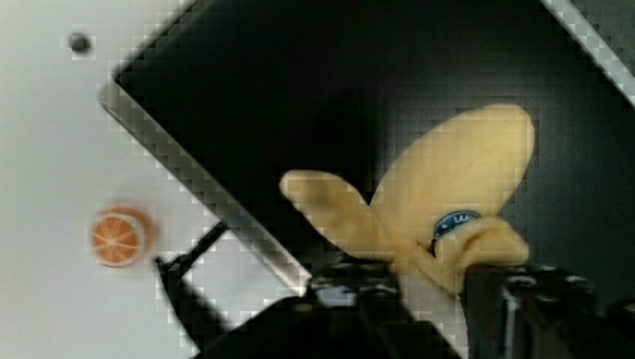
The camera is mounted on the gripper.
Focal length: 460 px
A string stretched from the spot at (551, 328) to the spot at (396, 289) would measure 3.8 cm.
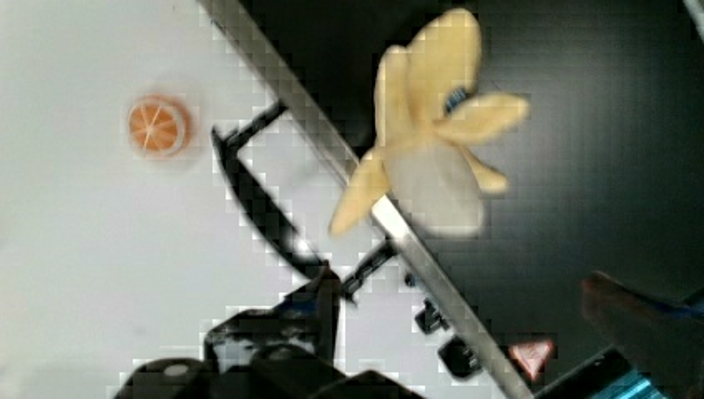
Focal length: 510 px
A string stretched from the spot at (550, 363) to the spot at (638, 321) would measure 31.7 cm.
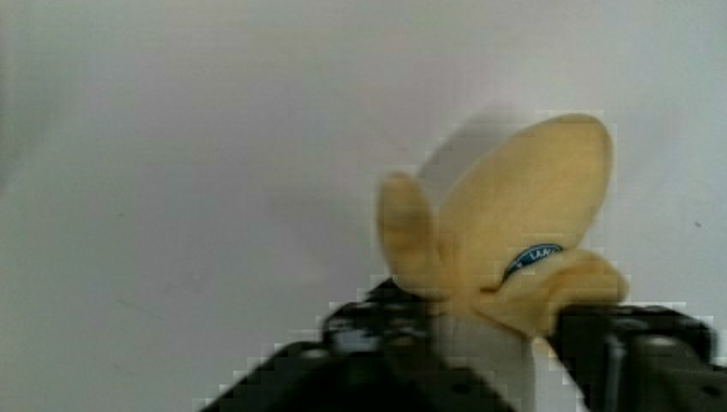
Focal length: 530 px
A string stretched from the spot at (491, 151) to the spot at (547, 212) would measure 2.7 cm.
